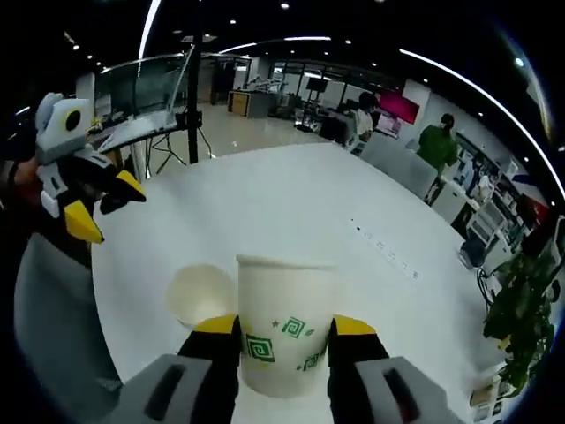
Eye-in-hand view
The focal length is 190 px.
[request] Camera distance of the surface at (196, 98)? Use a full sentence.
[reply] Along the camera's viewing axis, the surface at (196, 98) is 0.493 m out.
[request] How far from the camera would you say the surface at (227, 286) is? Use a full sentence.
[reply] In this image, the depth of the surface at (227, 286) is roughly 0.180 m.
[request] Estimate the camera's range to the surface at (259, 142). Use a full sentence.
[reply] The surface at (259, 142) sits 2.893 m from the camera.
